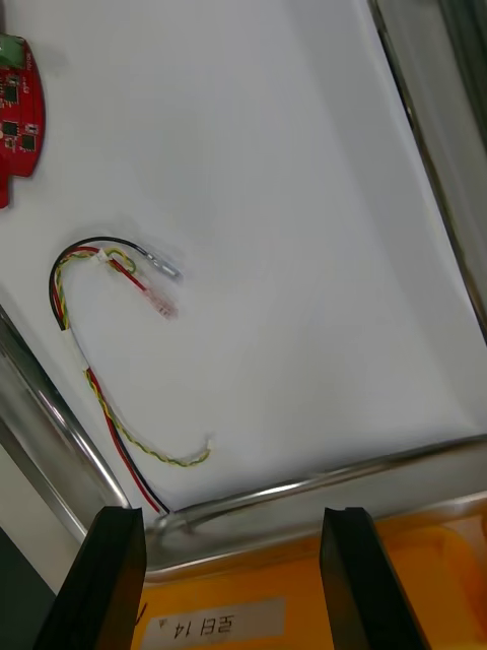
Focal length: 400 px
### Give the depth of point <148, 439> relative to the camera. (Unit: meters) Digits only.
0.225

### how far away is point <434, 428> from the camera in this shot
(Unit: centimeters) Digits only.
19.2

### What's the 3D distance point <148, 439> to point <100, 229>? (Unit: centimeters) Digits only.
11.7

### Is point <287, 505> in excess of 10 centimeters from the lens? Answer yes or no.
Yes.

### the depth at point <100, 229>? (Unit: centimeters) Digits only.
18.6

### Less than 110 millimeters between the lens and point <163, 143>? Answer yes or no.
No.

